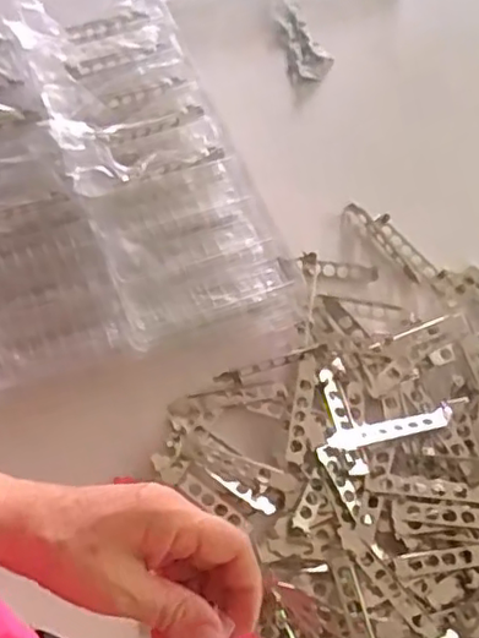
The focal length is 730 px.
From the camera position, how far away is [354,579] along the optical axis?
2.140 feet

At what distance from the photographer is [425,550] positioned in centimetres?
67.9

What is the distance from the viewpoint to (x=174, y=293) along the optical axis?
2.363 feet

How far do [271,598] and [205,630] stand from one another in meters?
0.284

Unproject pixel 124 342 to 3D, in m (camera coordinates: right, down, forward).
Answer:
(-0.111, 0.024, 0.684)

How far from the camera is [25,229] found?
0.741 meters

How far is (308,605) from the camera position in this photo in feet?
2.101

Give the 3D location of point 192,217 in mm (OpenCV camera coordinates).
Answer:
(-50, -100, 745)

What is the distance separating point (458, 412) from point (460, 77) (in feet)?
1.430

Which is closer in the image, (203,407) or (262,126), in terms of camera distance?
(203,407)

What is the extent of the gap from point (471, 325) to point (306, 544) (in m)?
0.299

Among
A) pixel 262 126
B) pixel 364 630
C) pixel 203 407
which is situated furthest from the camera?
pixel 262 126

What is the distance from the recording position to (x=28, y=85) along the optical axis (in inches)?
30.97

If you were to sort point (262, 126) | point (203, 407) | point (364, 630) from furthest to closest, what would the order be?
point (262, 126) > point (203, 407) > point (364, 630)

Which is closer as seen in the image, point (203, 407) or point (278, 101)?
point (203, 407)

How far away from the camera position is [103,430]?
72.8cm

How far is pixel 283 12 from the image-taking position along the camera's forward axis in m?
0.998

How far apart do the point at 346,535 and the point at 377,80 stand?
56.7 cm

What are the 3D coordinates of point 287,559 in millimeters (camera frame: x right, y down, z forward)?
(42, 224, 668)

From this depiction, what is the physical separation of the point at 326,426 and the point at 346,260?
0.714ft

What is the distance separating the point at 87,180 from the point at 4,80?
182 millimetres

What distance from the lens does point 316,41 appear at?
3.145ft
